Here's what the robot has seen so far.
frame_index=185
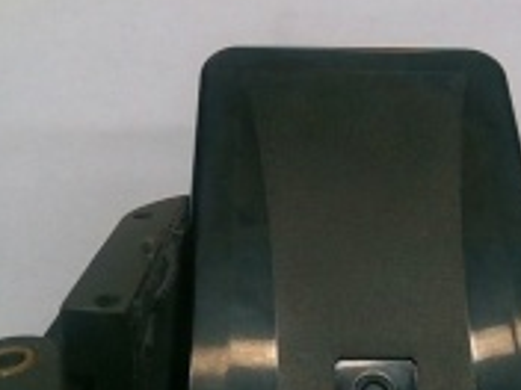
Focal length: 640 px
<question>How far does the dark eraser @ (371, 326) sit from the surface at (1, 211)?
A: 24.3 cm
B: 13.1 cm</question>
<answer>B</answer>
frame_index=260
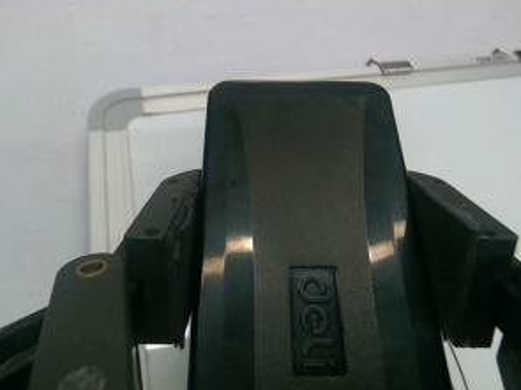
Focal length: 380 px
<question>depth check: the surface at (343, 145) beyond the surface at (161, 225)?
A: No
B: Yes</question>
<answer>B</answer>
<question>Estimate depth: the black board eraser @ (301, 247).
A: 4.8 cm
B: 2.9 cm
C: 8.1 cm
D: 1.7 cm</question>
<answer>C</answer>
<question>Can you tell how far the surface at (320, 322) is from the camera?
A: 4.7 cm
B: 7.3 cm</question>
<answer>B</answer>
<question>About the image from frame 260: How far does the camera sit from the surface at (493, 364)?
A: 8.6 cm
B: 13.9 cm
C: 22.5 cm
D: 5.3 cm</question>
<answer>B</answer>
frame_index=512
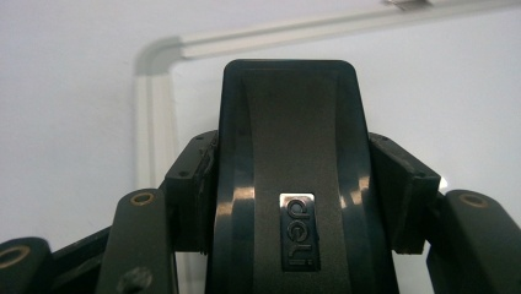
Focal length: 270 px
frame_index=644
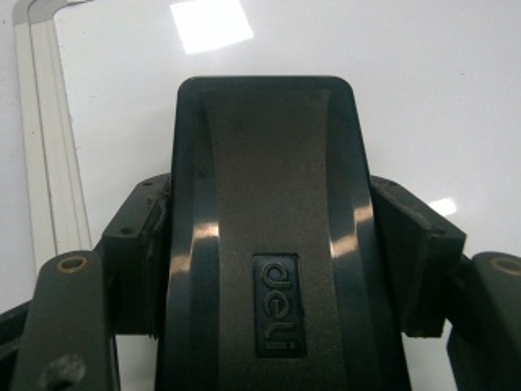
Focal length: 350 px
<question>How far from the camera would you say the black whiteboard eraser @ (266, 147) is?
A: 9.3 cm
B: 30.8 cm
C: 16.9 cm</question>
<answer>A</answer>
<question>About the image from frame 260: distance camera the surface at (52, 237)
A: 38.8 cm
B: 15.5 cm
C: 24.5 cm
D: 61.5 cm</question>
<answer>B</answer>
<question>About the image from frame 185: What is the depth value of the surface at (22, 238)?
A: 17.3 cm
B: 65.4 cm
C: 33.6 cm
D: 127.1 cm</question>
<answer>A</answer>
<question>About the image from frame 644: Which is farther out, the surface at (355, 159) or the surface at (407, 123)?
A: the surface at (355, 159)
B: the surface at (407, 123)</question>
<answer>B</answer>
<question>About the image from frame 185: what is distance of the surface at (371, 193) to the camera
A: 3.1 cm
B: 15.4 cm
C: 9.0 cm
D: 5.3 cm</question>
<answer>C</answer>
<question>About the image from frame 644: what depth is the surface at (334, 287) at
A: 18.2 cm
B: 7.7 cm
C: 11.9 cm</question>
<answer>B</answer>
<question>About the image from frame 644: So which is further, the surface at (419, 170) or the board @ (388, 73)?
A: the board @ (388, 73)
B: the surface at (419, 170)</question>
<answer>A</answer>
